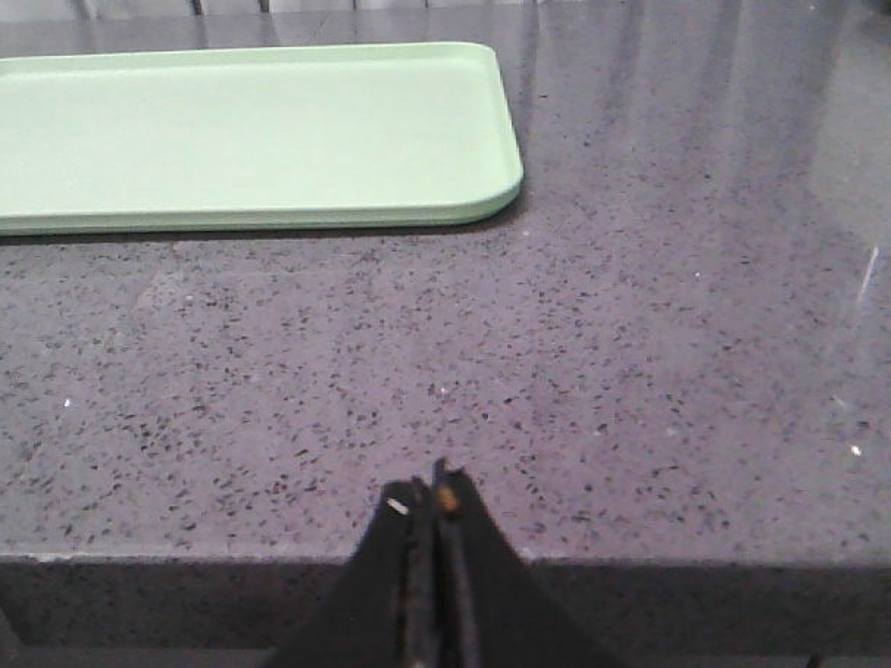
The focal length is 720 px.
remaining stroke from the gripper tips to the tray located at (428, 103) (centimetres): 36
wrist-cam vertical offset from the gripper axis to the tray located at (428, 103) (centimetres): up 5
